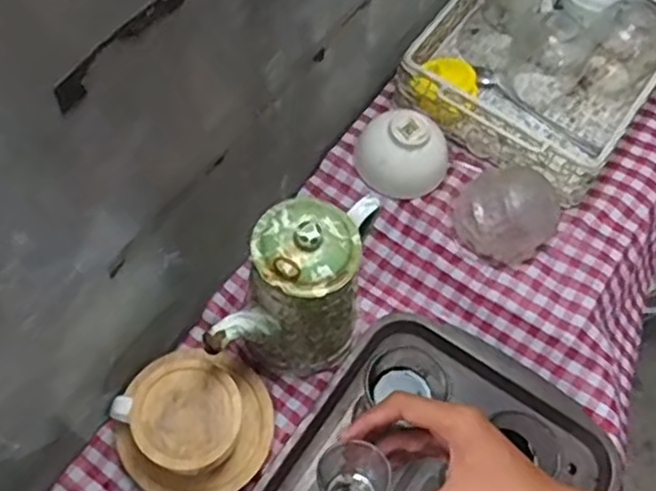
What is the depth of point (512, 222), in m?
0.76
